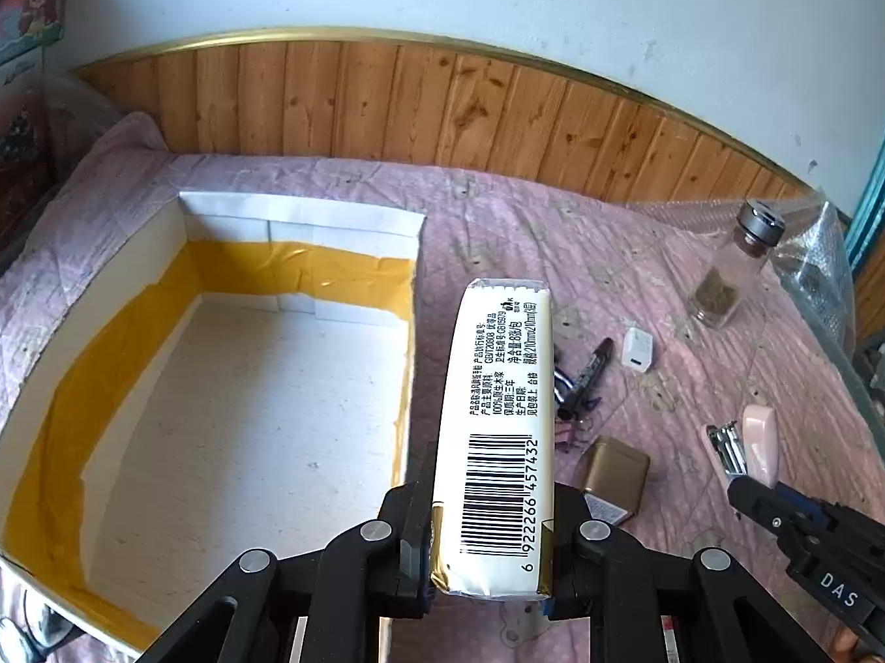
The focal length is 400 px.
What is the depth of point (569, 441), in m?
0.318
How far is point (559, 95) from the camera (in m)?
0.549
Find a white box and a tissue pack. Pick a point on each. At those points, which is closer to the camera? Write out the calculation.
White box: at (257, 417), depth ≈ 26.9 cm
Tissue pack: at (496, 433), depth ≈ 8.0 cm
Depths: 8.0 < 26.9
Answer: tissue pack
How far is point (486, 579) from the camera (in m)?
0.065
